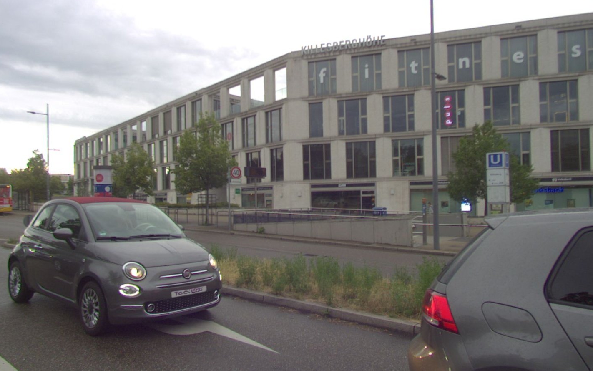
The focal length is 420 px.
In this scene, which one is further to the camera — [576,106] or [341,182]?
[576,106]

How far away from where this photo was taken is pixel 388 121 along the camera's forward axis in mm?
38707

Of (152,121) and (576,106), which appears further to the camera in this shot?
(152,121)

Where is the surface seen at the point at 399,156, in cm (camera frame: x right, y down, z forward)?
(937, -259, 3844)

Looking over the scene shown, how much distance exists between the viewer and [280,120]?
4248 centimetres

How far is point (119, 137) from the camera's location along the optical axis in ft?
242

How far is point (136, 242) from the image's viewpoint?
4.67 m

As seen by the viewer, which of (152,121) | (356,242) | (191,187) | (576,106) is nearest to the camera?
(356,242)

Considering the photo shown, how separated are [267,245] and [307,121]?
25.6 m

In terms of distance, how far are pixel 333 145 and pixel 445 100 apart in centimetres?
1055

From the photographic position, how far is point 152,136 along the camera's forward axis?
64.4m

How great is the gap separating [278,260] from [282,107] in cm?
3145

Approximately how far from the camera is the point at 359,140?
39.2 meters

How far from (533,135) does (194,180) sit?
1112 inches

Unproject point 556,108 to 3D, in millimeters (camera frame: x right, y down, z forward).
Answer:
(26518, -7638, 43888)

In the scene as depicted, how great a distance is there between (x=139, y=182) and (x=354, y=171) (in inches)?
778

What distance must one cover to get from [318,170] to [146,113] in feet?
124

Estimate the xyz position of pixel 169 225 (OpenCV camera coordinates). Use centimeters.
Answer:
(-180, 55, 581)

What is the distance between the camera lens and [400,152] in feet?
126

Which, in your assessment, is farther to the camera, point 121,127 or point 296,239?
point 121,127

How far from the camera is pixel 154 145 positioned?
62908 millimetres

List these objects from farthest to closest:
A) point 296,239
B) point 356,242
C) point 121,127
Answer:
point 121,127, point 296,239, point 356,242

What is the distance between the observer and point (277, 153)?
43.2 meters
